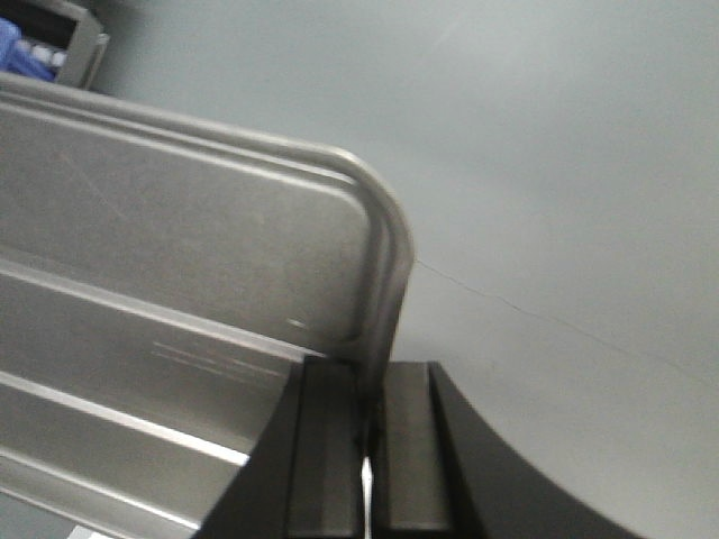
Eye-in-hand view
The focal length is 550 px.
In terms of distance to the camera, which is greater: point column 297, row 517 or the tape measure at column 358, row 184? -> Not found
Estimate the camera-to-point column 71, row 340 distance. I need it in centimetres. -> Approx. 13.7cm
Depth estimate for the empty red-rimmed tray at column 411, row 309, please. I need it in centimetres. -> Not in frame
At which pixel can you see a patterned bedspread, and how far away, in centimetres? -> Not visible
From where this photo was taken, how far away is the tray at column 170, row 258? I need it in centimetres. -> Approx. 11.9cm
